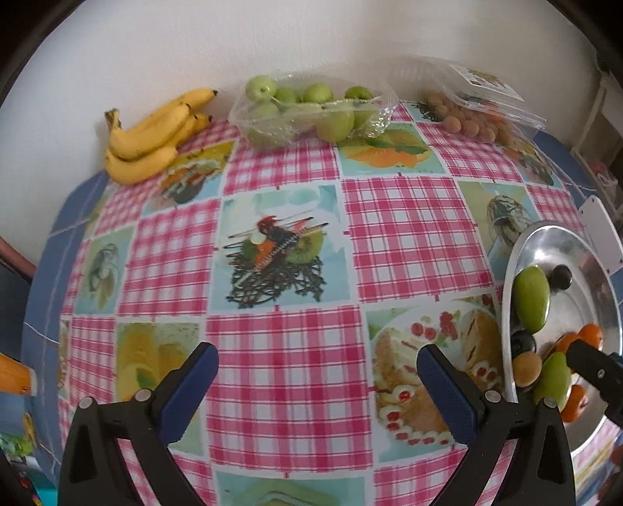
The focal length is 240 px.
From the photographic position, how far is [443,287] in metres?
0.169

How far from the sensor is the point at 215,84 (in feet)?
0.859

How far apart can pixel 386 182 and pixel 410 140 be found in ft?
0.306

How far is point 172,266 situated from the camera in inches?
7.97

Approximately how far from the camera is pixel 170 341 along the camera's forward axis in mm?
172

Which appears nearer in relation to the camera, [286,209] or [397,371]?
[397,371]

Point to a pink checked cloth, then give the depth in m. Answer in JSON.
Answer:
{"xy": [288, 350], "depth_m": 0.163}

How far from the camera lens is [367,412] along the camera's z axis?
0.140m

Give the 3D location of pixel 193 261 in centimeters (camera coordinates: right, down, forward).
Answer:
(-11.3, -1.1, 20.1)

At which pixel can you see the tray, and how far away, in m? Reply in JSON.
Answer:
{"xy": [510, 273], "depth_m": 0.134}

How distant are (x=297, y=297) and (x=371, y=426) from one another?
4.28 inches

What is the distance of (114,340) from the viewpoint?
0.577 ft

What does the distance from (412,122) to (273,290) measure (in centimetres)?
29.2

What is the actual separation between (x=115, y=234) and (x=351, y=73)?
0.406 meters

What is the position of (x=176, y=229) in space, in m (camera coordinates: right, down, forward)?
(-0.147, -0.047, 0.220)

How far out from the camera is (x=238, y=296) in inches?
7.25

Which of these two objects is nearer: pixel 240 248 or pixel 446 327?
pixel 446 327

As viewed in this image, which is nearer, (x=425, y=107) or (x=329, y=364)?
(x=329, y=364)

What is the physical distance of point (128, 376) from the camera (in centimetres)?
16.1
